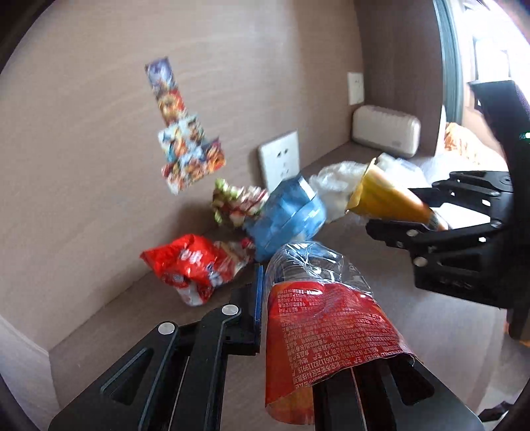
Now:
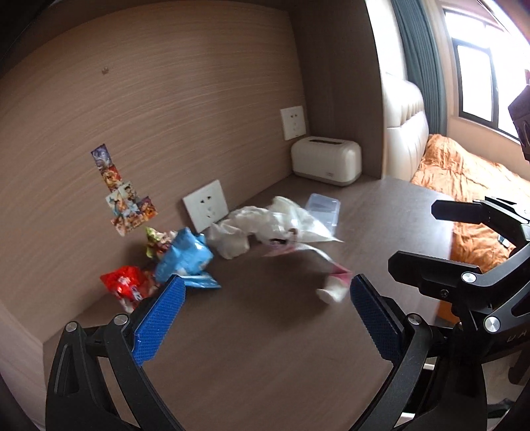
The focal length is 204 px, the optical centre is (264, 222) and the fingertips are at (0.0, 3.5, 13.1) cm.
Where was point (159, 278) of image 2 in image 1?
[262, 248]
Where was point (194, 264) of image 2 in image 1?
[313, 226]
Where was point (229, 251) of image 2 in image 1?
[330, 213]
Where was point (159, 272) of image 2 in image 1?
[261, 239]
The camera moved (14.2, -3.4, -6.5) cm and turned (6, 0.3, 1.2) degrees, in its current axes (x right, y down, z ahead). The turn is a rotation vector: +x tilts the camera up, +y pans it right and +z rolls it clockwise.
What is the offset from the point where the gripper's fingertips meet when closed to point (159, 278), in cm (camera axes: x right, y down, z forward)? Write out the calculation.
Match in image 1: (262, 248)
Lens distortion: too large to triangulate
Estimated depth ≈ 24.6 cm
Right of the camera ≈ -14.5 cm
Down from the camera ≈ 7.8 cm
Offset = (right, down, depth) − fingertips = (-14.5, 7.8, 24.6) − (0.0, 3.5, 13.1) = (-14.5, 4.3, 11.5) cm
Between the fingers? no
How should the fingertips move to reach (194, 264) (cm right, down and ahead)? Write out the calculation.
Match in image 1: (313, 226)
Lens distortion: small
Without the rotation = (313, 226) rotated by (-6, -0.3, -1.2) degrees = (313, 246)
Shift in x = 313 − 194 = 119 px
Pixels from centre = 313 − 264 = 49 px
Depth = (focal length × move right − pixels from centre × move ahead) / shift = (204 × 14.2 − 49 × (-6.5)) / 119 = (2896.8 − (-318.5)) / 119 = 3215.3 / 119 = 27.0 cm
Right of the camera ≈ -9.9 cm
Down from the camera ≈ 6.0 cm
Offset = (right, down, depth) − fingertips = (-9.9, 6.0, 27.0) − (0.0, 3.5, 13.1) = (-9.9, 2.5, 13.9) cm
Between the fingers? no
